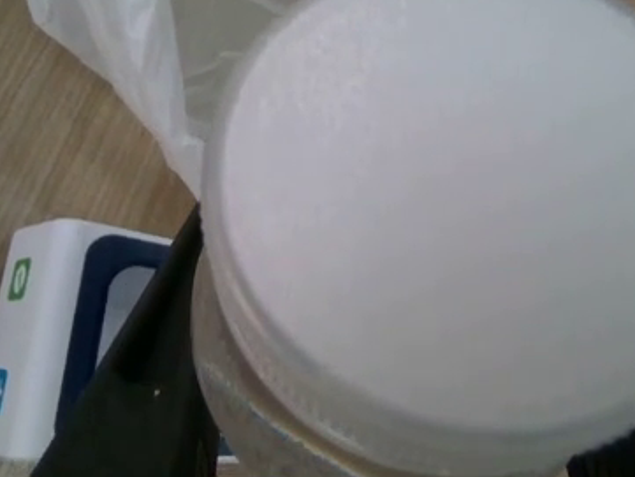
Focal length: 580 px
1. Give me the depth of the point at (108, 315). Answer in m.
0.234 meters
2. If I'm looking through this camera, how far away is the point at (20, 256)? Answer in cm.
24.7 centimeters
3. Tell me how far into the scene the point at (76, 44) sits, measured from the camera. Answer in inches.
11.4 inches
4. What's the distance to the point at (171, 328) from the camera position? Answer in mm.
93 millimeters
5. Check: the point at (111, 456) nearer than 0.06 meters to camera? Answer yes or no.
no
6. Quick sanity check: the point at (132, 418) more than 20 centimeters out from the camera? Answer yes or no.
no
